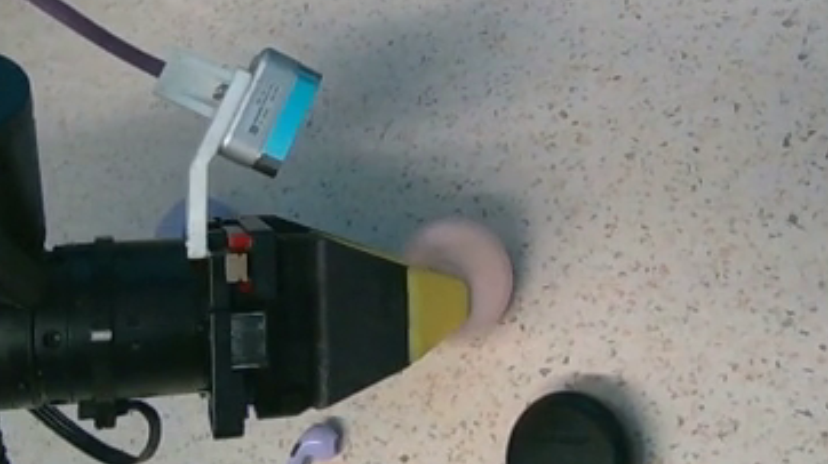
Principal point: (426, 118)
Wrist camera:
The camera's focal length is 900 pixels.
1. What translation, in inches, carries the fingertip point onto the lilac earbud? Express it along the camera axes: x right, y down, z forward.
(-2.0, 4.1, 11.4)
